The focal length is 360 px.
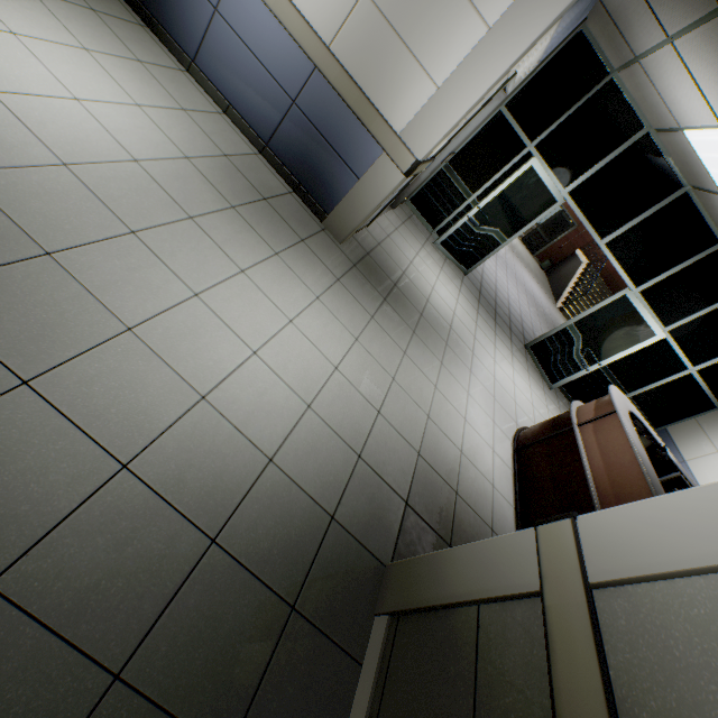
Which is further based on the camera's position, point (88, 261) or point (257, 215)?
point (257, 215)

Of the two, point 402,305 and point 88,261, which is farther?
point 402,305

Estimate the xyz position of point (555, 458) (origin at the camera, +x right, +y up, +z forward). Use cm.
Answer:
(206, -104, 376)

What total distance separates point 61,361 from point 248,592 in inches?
51.1

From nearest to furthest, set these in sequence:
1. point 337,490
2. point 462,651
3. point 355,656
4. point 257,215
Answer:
point 462,651 → point 355,656 → point 337,490 → point 257,215

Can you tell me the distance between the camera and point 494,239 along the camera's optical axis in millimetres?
6453

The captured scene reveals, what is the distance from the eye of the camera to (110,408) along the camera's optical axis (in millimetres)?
1587

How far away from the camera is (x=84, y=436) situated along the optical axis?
1.47 m

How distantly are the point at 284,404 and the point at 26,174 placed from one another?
5.98ft

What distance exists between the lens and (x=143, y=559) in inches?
55.1

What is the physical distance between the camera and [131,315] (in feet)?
6.15

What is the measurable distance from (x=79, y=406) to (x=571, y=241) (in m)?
20.5

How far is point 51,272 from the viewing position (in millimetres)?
1709

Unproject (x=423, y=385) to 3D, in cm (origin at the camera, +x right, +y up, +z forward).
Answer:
(65, -27, 364)

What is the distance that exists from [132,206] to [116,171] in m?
0.30

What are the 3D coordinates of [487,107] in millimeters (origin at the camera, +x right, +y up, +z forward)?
(1744, 3420, 4875)

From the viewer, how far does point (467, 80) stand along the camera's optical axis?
293 centimetres

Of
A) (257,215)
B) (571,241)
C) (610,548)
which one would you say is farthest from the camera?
(571,241)

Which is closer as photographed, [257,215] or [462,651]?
[462,651]

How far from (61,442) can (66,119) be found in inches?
82.9

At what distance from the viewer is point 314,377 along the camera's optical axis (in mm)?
2592

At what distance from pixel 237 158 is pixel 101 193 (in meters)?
1.60

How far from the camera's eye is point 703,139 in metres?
4.07
